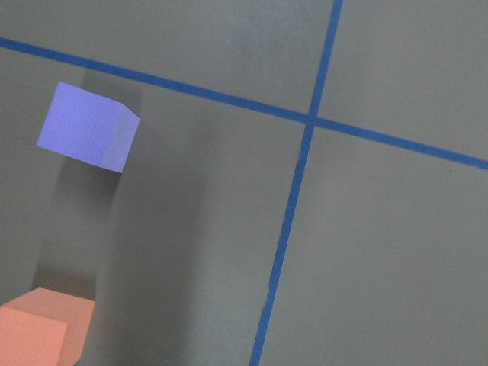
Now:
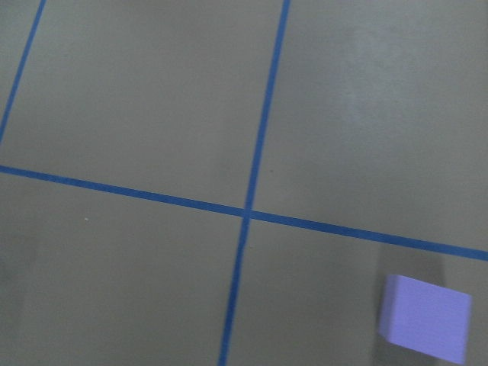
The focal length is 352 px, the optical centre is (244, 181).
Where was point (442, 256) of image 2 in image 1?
[165, 91]
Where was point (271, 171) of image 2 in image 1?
out of view
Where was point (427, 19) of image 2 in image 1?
out of view
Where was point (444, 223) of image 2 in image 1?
[172, 58]
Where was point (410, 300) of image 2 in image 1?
[94, 114]
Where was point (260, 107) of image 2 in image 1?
out of view
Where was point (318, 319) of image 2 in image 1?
[34, 150]
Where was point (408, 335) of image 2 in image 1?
[87, 149]
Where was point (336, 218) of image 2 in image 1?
[64, 47]
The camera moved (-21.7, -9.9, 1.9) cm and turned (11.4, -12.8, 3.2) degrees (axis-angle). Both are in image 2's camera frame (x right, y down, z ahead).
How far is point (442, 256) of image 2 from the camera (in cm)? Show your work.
In image 1: (165, 91)
Lens distortion: small
With the camera's turn undone = (165, 91) rotated by (-11.4, 12.8, -3.2) degrees = (244, 167)
Shift in x = 244 - 442 = -198 px
Pixels from centre = 244 - 244 = 0 px
Depth = (focal length * move right - pixels from centre * move ahead) / shift = (352 * (-21.7) - 0 * 1.9) / (-198) = (-7638.4 - 0) / (-198) = -7638.4 / (-198) = 38.6 cm
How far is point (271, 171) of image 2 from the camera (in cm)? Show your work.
In image 1: out of view, so can't triangulate
Depth ~ 44.2 cm
